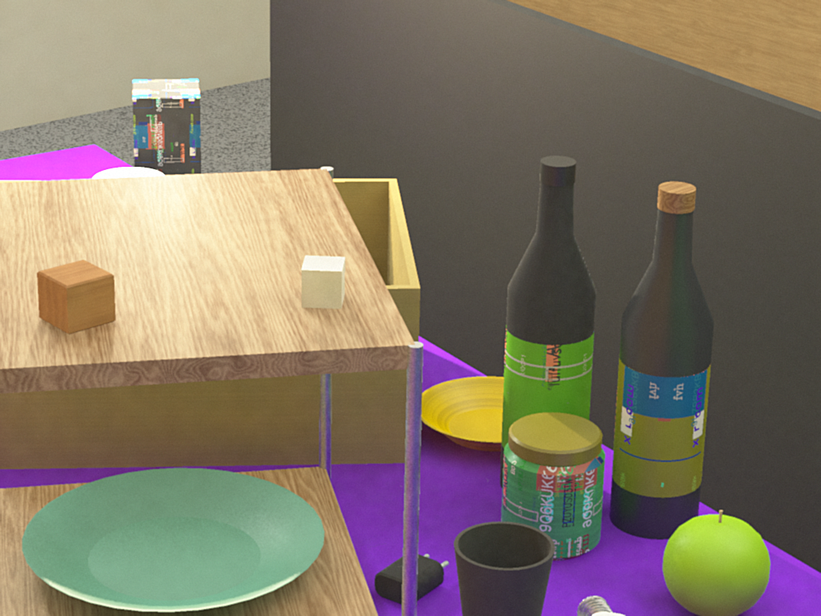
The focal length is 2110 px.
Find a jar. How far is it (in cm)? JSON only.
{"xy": [556, 480], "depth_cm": 170.9}
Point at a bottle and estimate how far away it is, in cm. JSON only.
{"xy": [663, 382], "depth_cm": 172.7}
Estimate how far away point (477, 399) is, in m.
2.014
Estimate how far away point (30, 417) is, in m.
1.861
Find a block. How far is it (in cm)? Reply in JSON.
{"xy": [323, 281], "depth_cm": 146.1}
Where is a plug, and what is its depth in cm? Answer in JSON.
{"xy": [393, 578], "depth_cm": 166.7}
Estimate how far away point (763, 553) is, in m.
1.640
